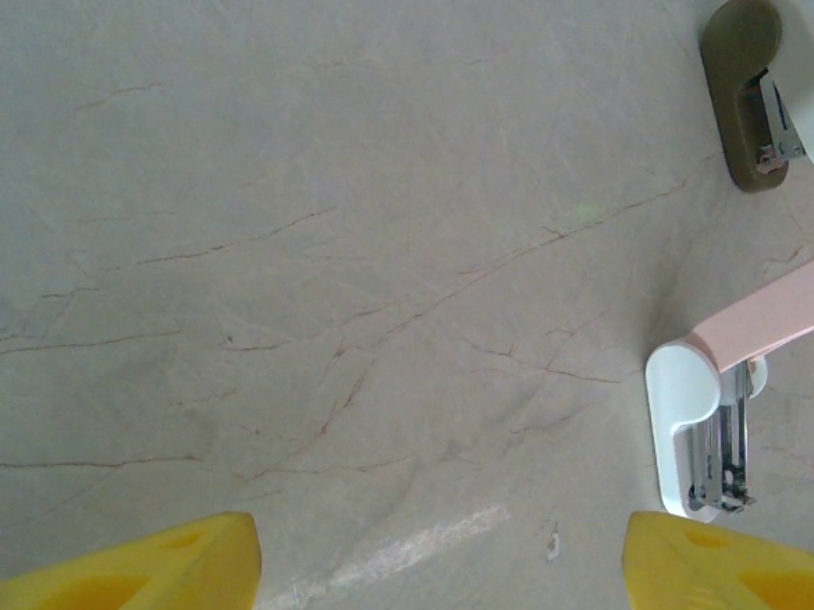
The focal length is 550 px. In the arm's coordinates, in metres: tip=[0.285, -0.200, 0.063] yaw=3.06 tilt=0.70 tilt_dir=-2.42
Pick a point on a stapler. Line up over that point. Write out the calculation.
Stapler: pixel (793, 95)
Spot straight below the gripper: (346, 486)
Offset right in the image ≈ 0.141 m
Offset up in the image ≈ 0.114 m
Image right, in the arm's axes = (cos(yaw), sin(yaw)) = (cos(3.06), sin(3.06)) = (-0.997, 0.082)
Image up, in the arm's axes = (-sin(yaw), cos(yaw)) = (-0.082, -0.997)
Move = offset right × image right + offset up × image up = 0.141 × (-0.997, 0.082) + 0.114 × (-0.082, -0.997) = (-0.150, -0.102) m
Target = tip + move = (0.285, -0.200) + (-0.150, -0.102) = (0.135, -0.302) m
Length of the move = √((-0.150)² + (-0.102)²) = 0.181 m
Already lined up (within 0.02 m)? 0.181 ≥ 0.02, so no
